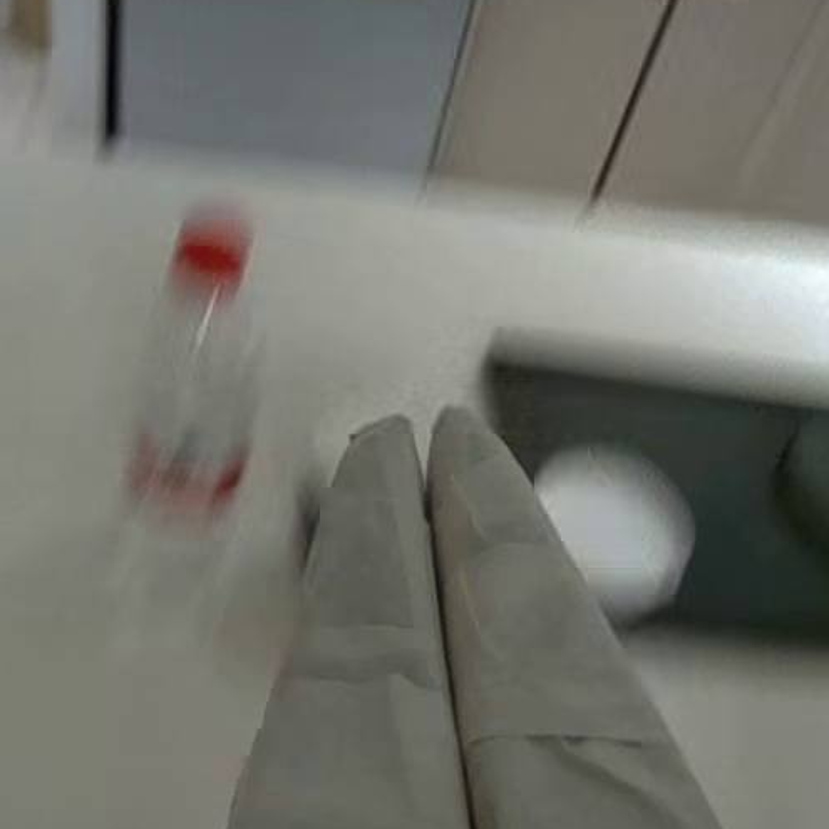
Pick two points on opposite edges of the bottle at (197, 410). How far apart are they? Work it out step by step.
Actual size: about 5.5 cm
Edges: (138, 403), (252, 418)
Apparent size = sqrt((252 - 138)^2 + (418 - 403)^2) = 115 px
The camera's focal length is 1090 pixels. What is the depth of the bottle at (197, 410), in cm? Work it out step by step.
Distance = focal length * actual size / apparent size = 1090 * 5.5 / 115 = 52.1 cm
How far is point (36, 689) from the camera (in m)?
0.545
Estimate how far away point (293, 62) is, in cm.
194.6
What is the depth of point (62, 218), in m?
0.810
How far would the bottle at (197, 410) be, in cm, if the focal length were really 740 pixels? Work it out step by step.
Distance = focal length * actual size / apparent size = 740 * 5.5 / 115 = 35.4 cm
